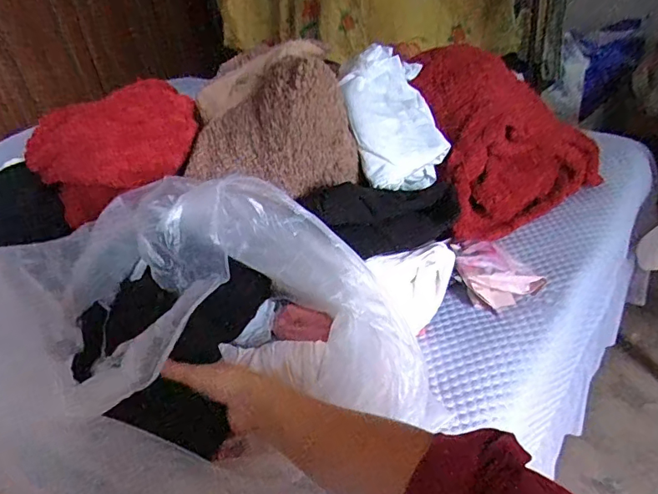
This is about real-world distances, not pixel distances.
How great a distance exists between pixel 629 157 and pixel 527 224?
1.163ft

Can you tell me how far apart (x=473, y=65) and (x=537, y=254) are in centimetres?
33.4

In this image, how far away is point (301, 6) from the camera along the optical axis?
70.23 inches

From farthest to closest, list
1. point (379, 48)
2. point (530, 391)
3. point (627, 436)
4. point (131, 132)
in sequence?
point (627, 436), point (379, 48), point (131, 132), point (530, 391)

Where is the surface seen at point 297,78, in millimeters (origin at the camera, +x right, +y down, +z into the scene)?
(-41, -221, 642)

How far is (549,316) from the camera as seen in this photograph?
719 mm

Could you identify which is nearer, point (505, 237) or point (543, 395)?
point (543, 395)

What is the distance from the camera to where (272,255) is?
582 mm

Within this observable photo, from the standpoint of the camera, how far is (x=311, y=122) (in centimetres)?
64.9

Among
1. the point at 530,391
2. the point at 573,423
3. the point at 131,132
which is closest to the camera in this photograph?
the point at 530,391

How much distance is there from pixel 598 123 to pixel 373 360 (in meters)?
1.738

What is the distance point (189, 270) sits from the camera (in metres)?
0.576

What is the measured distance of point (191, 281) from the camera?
1.902 ft

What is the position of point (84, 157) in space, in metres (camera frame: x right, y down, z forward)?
(-0.378, -0.139, 0.756)

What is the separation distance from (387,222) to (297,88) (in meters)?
0.234

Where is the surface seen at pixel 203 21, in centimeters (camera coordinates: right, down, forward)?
(-56.9, -102.3, 221.6)

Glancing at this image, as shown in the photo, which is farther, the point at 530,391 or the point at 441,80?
the point at 441,80

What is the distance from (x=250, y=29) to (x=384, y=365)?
6.164 feet

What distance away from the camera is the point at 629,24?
5.258ft

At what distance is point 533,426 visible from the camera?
70.7 centimetres

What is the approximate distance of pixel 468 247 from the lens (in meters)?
0.771

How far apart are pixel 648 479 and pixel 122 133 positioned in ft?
4.003

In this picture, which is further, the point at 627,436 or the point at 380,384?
the point at 627,436
